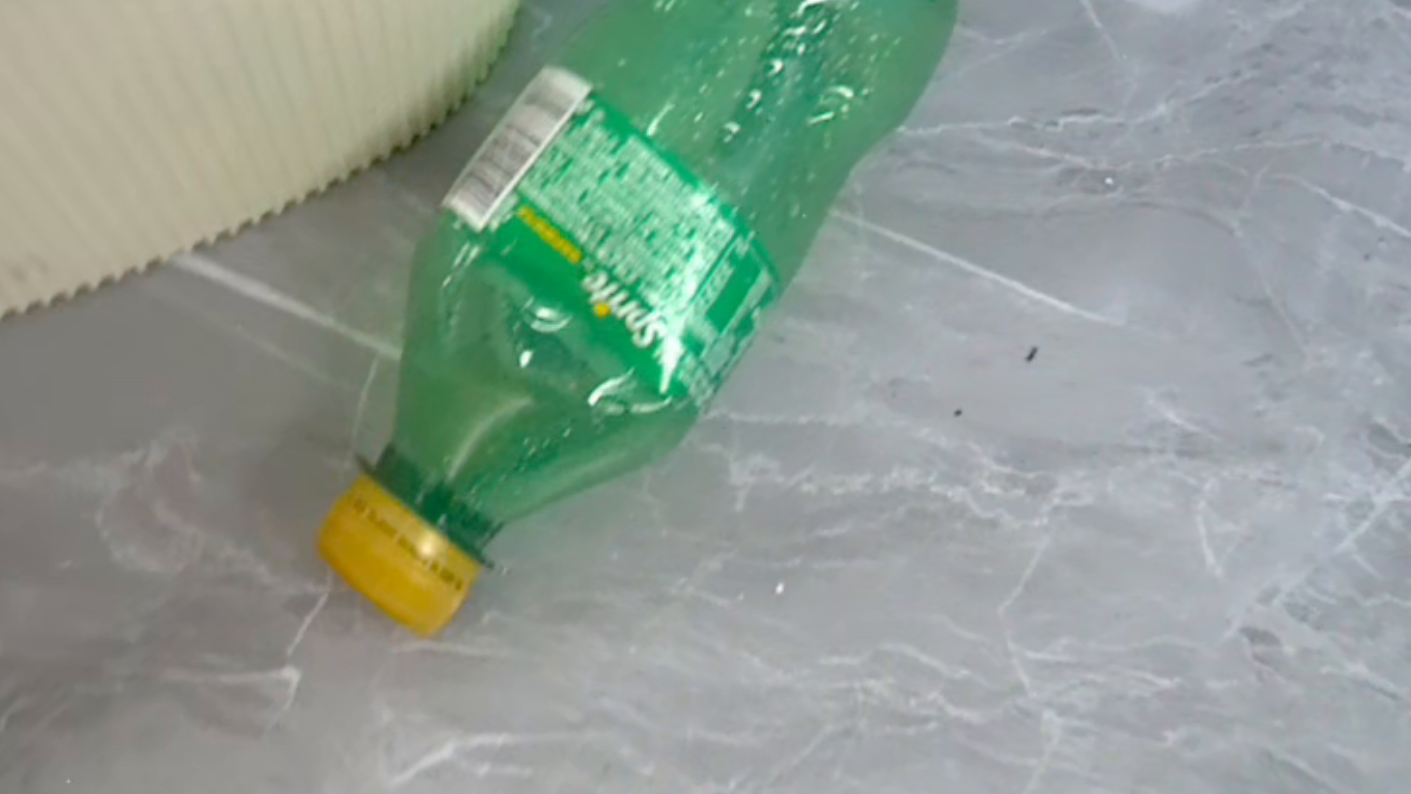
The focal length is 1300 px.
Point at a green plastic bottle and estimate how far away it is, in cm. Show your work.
Position in the image: (637, 205)
Edge pixels: (496, 127), (762, 310)
Apparent size = sqrt((762 - 496)^2 + (310 - 127)^2) = 323 px
Real size: about 5.6 cm
Depth = focal length * real size / apparent size = 1300 * 5.6 / 323 = 22.5 cm
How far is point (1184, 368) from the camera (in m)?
0.277
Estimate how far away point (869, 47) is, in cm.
23.1
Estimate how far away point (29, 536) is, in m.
0.267
